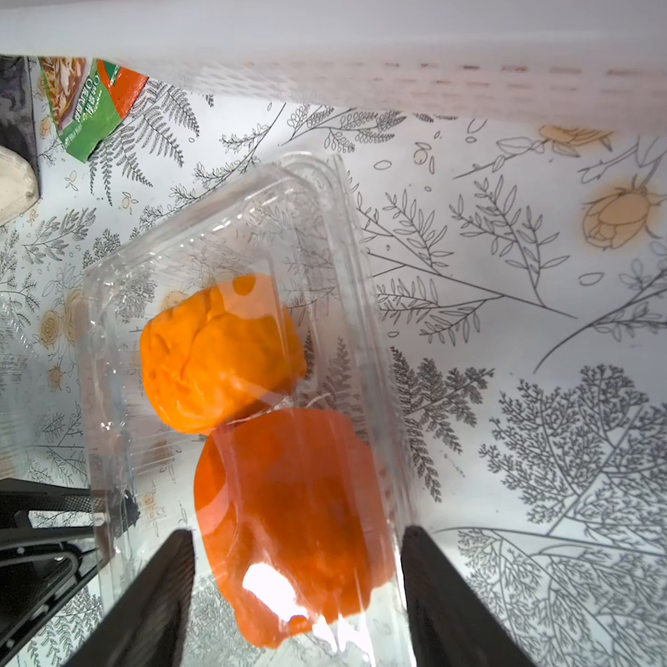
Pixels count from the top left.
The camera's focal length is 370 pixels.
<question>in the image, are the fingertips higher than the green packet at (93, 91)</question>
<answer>no</answer>
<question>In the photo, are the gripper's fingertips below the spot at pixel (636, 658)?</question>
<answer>no</answer>
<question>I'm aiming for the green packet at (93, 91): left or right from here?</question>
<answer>left</answer>
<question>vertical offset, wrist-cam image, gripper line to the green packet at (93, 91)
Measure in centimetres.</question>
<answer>11.5 cm up</answer>
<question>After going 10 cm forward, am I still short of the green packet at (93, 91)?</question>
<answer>yes</answer>
